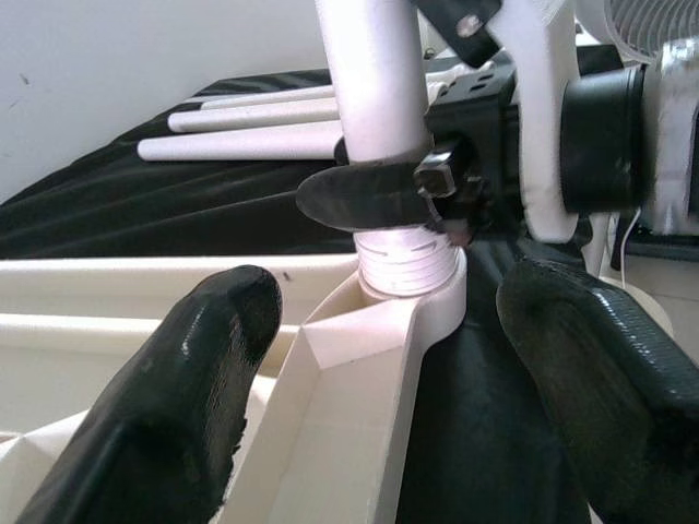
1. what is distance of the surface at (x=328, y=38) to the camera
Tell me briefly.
Estimated at 17 cm.
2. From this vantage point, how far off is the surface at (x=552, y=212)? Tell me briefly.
Roughly 14 cm from the viewpoint.
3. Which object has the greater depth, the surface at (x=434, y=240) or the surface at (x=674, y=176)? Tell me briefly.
The surface at (x=434, y=240) is more distant.
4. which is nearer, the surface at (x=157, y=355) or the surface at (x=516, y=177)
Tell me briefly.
The surface at (x=157, y=355), by the look of it.
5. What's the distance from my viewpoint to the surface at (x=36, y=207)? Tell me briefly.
Maybe 53 cm.
